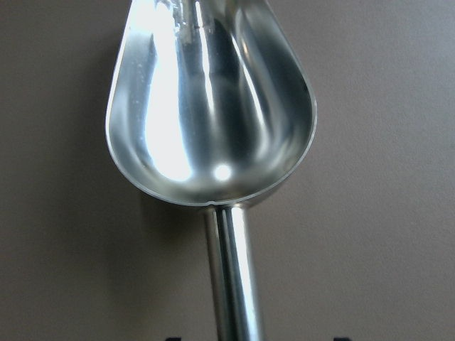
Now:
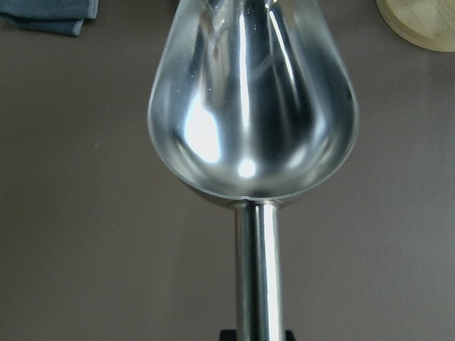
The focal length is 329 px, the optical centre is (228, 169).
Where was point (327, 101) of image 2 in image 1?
moved
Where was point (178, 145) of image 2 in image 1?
moved
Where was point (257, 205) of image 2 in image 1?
moved
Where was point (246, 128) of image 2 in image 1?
moved
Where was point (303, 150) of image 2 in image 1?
moved
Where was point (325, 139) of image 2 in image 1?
moved
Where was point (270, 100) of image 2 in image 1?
moved
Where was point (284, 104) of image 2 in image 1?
moved
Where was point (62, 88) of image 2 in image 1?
out of view
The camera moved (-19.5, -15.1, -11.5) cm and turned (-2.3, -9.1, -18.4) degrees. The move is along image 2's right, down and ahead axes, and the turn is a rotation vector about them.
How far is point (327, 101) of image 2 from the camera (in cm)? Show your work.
Match in image 1: it moved, so can't triangulate
Depth by eye ≈ 14.7 cm
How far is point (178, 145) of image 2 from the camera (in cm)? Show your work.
Match in image 1: it moved, so can't triangulate
Depth by eye ≈ 13.9 cm
